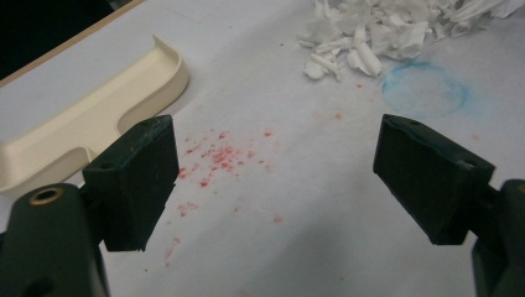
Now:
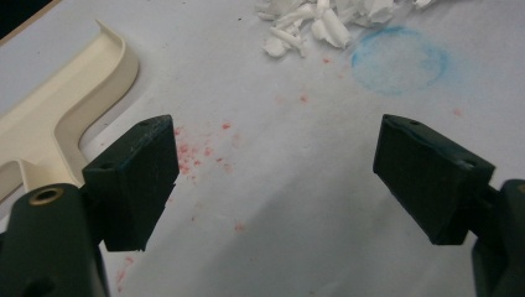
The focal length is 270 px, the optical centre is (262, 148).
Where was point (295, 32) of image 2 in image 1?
[332, 59]
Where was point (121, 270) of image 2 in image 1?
[169, 248]
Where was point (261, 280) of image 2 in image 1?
[297, 265]
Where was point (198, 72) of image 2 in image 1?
[243, 86]
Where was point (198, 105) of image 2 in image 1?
[243, 115]
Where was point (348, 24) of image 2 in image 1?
[380, 56]
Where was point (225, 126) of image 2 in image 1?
[267, 134]
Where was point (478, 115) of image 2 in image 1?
[494, 141]
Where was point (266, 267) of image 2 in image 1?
[301, 255]
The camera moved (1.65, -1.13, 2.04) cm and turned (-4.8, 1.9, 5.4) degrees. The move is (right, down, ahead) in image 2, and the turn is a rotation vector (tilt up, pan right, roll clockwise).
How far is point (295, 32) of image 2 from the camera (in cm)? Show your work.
Match in image 1: (332, 59)
Lens distortion: small
Corrected for the turn = (332, 59) rotated by (4.8, -1.9, -5.4) degrees = (315, 28)
Shift in x = 315 - 295 = 20 px
Pixels from centre = 315 - 262 = 53 px
Depth = (focal length × move right - pixels from centre × move ahead) / shift = (270 × 1.65 - 53 × 2.04) / 20 = (445.5 - 108.12) / 20 = 337.38 / 20 = 16.9 cm
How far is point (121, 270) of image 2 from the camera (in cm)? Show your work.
Match in image 1: (169, 248)
Lens distortion: small
Corrected for the turn = (169, 248) rotated by (4.8, -1.9, -5.4) degrees = (170, 232)
Shift in x = 170 - 121 = 49 px
Pixels from centre = 170 - 262 = -92 px
Depth = (focal length × move right - pixels from centre × move ahead) / shift = (270 × 1.65 - (-92) × 2.04) / 49 = (445.5 - (-187.68)) / 49 = 633.18 / 49 = 12.9 cm
